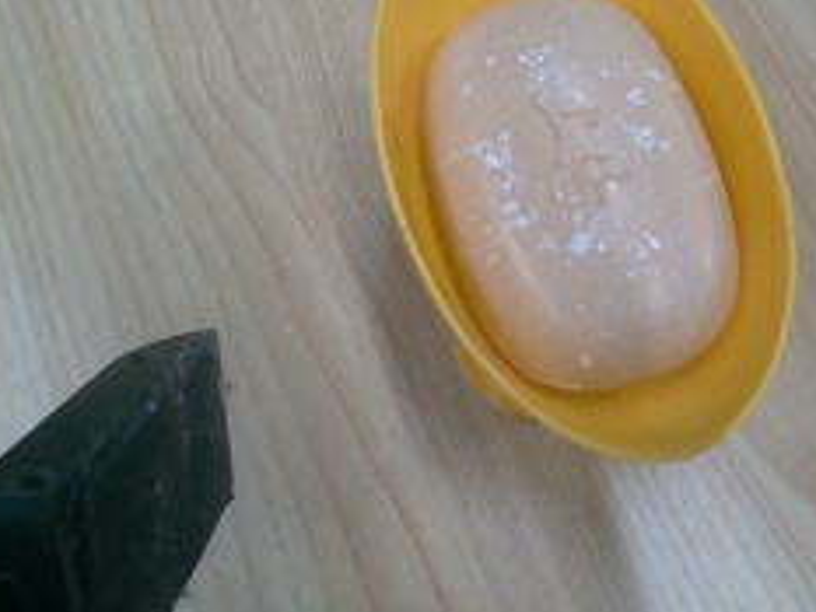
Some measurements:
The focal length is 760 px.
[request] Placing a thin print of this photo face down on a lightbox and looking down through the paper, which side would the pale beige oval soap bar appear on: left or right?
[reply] Left.
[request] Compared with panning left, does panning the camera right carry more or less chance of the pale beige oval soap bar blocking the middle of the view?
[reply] More.
